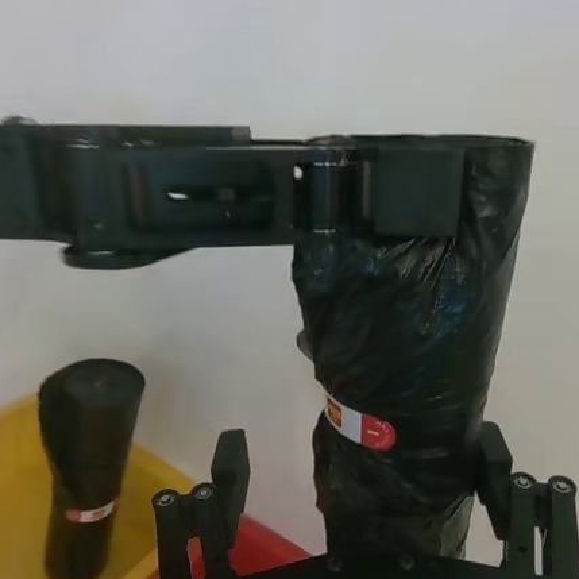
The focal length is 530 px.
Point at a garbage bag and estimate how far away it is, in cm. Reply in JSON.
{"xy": [404, 313], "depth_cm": 12.3}
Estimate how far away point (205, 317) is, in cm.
35.1
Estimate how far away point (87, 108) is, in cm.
34.0
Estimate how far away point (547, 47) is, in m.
0.24
